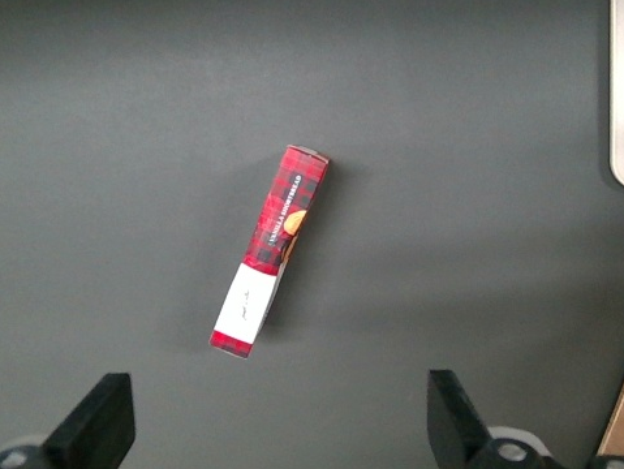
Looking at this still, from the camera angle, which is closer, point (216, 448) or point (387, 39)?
point (387, 39)

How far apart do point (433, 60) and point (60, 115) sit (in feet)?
1.337

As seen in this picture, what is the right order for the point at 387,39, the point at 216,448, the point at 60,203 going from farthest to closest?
1. the point at 216,448
2. the point at 60,203
3. the point at 387,39

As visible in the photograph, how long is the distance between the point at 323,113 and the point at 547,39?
0.247 metres

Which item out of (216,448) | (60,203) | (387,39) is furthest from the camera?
(216,448)

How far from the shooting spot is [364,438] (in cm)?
60.2

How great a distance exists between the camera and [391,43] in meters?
0.523

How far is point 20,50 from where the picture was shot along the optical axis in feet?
1.760

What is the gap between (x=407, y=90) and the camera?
530mm

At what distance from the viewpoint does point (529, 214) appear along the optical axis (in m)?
0.547

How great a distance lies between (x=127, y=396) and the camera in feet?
0.452

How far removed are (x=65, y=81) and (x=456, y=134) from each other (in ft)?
1.399

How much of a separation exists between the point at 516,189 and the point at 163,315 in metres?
0.418

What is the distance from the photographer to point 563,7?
20.10 inches

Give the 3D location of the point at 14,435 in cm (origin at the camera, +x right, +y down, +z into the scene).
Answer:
(-36.8, 24.9, 63.6)

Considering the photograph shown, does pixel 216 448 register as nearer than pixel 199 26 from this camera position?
No

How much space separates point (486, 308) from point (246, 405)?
11.69 inches

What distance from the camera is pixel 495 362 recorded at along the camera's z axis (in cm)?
58.0

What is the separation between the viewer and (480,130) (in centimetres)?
53.4

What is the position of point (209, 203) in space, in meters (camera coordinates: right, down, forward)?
(-0.114, -0.034, 0.560)

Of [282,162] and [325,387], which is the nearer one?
[282,162]

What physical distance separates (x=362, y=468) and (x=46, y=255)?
0.443 metres

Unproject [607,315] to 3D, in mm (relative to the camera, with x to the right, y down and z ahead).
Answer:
(329, 90, 563)
